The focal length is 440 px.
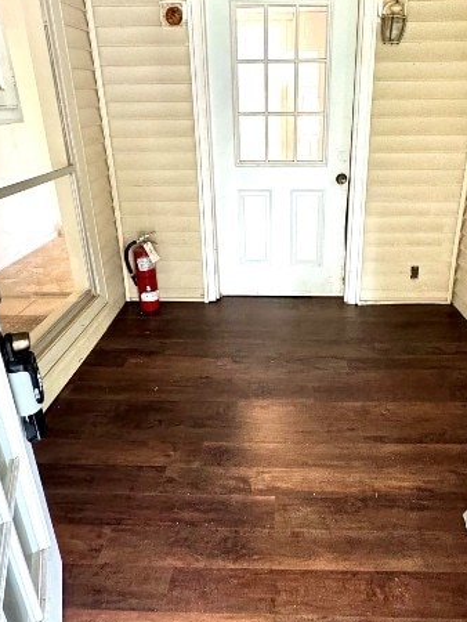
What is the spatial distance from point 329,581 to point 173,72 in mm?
2547

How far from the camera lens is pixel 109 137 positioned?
2686 mm

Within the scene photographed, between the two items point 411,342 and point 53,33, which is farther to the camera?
point 411,342

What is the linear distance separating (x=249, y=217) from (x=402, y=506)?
1886 mm

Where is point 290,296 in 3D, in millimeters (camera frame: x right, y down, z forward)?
(422, -128, 3105)

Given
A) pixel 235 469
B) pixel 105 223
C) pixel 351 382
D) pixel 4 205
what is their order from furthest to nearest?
pixel 4 205
pixel 105 223
pixel 351 382
pixel 235 469

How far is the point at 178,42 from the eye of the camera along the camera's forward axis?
7.83ft

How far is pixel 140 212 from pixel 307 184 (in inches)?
44.0

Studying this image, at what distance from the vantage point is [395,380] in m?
2.23

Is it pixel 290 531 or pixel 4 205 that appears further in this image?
pixel 4 205

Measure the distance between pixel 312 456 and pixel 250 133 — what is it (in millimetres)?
1880

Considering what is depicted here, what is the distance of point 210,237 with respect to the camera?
9.57 feet

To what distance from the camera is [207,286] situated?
3.07m

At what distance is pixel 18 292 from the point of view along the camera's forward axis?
340 cm

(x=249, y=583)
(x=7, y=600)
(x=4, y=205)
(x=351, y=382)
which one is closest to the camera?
(x=7, y=600)

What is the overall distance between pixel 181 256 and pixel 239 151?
0.81 m

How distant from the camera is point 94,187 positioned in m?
2.63

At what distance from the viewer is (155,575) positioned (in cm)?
150

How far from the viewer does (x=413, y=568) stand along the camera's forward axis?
1.43 metres

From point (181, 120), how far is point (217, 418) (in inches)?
68.4

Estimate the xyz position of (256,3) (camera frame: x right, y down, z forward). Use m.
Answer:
(0.13, -1.78, 2.29)

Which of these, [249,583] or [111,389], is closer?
[249,583]

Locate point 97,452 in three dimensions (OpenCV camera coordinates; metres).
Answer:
(-0.55, 0.56, 1.96)
